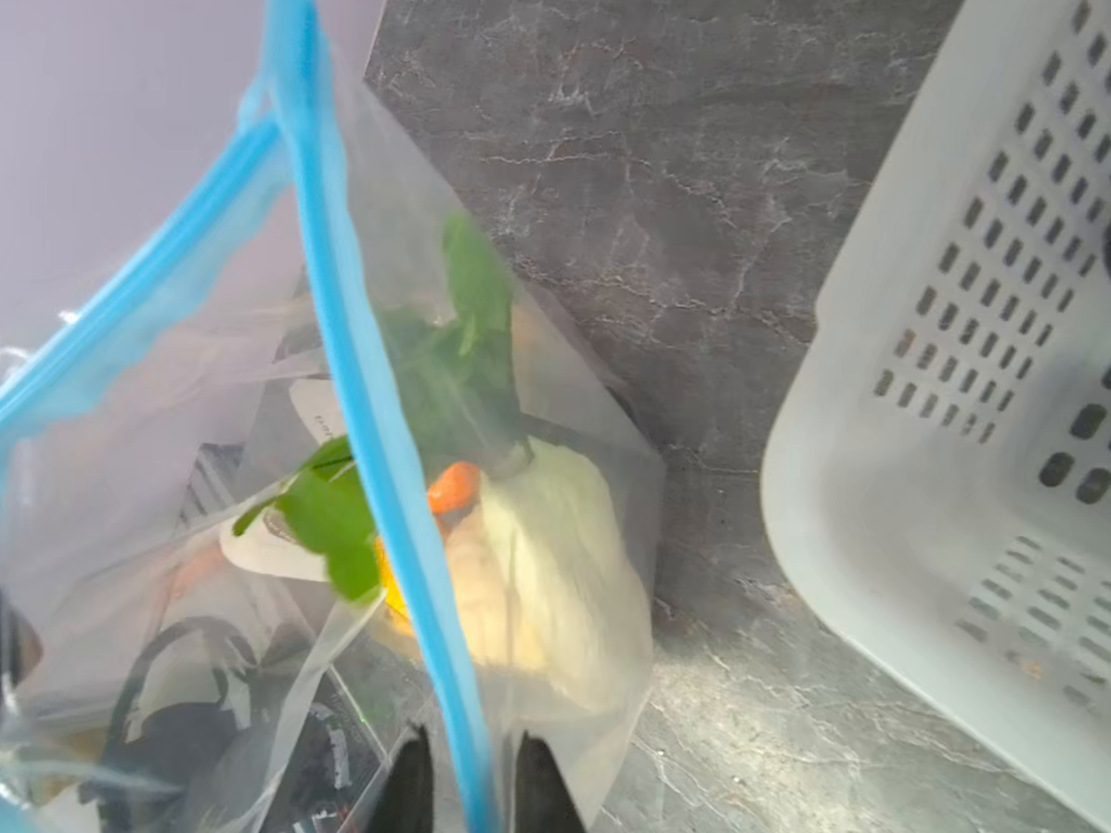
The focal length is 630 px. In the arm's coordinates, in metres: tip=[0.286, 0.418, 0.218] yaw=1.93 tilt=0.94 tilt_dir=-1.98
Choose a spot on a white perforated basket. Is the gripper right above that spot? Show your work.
White perforated basket: at (1058, 465)
Spot straight below the gripper: (837, 608)
Error right in the picture ≈ 0.066 m
Error up in the picture ≈ 0.049 m
Picture right, in the arm's axes = (cos(yaw), sin(yaw)) = (cos(1.93), sin(1.93)) = (-0.352, 0.936)
Picture up, in the arm's axes = (-sin(yaw), cos(yaw)) = (-0.936, -0.352)
Move = error right * picture right + error up * picture up = 0.066 * (-0.352, 0.936) + 0.049 * (-0.936, -0.352) = (-0.069, 0.045) m
Goal = tip + move = (0.286, 0.418) + (-0.069, 0.045) = (0.217, 0.463) m
Distance to move = sqrt((-0.069)^2 + 0.045^2) = 0.082 m
Lined up (within 0.02 m)? 0.082 >= 0.02, so no
